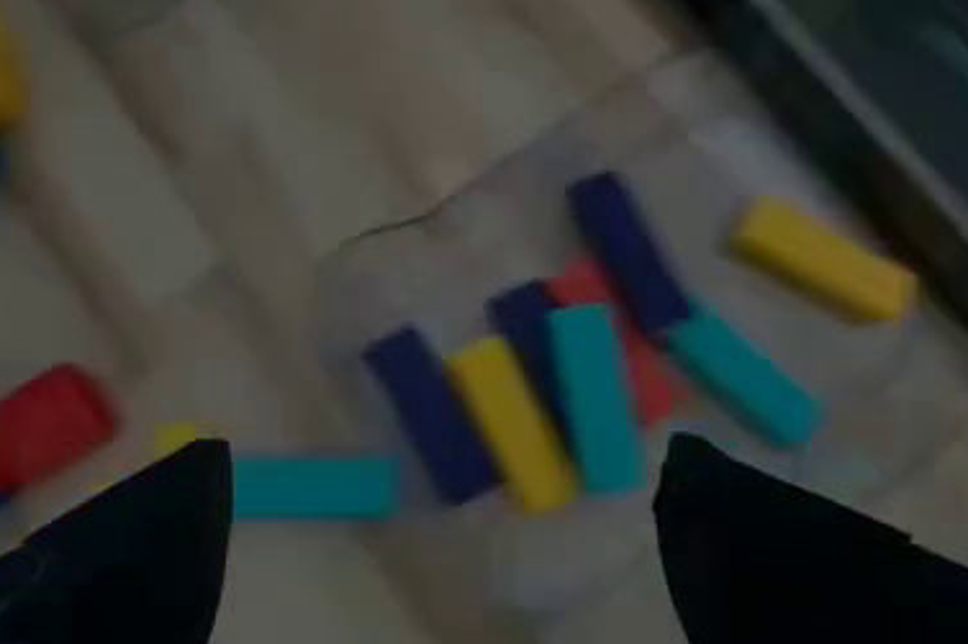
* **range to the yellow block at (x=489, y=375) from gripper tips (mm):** 240
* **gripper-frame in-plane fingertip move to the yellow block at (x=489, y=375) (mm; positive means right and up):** (39, -83)
